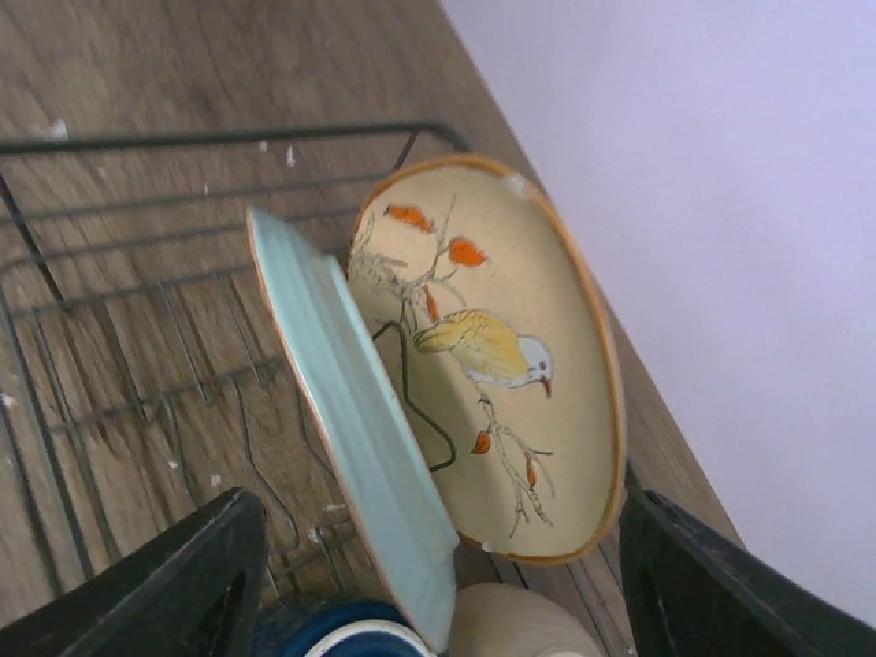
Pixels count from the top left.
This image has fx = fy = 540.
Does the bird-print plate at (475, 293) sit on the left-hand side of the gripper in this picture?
No.
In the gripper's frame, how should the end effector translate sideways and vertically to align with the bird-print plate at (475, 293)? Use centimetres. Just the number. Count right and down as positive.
(1.5, 2.2)
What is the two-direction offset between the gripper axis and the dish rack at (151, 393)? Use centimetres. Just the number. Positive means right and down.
(-15.7, 8.2)
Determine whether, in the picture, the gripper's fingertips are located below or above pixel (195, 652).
Above.
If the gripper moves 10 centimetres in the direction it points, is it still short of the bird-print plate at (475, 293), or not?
Yes.
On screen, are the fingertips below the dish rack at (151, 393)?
Yes.
